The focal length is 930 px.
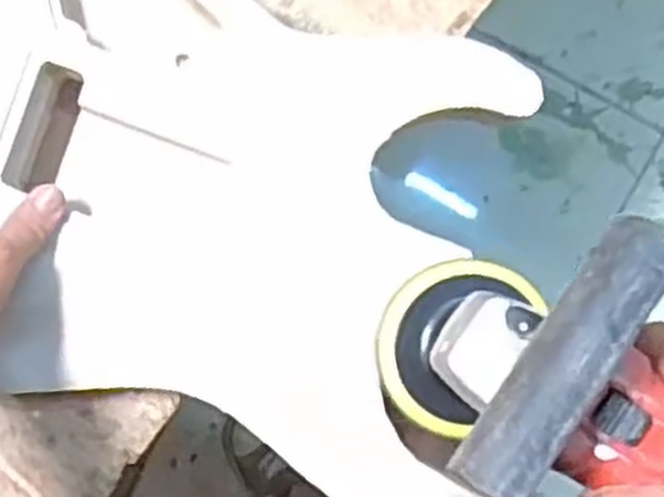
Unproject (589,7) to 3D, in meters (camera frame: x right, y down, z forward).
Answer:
(0.320, -0.301, 1.273)

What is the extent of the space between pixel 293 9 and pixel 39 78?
0.156 meters

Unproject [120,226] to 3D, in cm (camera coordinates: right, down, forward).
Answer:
(-12.1, -1.2, 52.7)

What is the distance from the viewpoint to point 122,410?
556 mm

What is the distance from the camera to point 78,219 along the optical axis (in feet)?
1.711

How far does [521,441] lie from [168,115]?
28.5 cm

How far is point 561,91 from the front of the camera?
50.29 inches

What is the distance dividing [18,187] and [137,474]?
0.782 meters

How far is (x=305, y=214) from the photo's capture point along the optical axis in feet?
1.755

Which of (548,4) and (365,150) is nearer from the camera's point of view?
(365,150)

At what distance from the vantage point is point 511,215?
1.226 m

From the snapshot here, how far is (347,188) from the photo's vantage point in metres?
0.530

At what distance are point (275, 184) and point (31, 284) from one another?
0.148 metres

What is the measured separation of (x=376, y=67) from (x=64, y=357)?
9.57 inches

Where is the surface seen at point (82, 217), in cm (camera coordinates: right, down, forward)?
(-14.2, -1.7, 52.3)

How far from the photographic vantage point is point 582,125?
127.6 cm

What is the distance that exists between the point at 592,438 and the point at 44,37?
0.353 metres

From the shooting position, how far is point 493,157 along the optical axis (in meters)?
1.212

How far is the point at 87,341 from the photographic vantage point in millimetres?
519
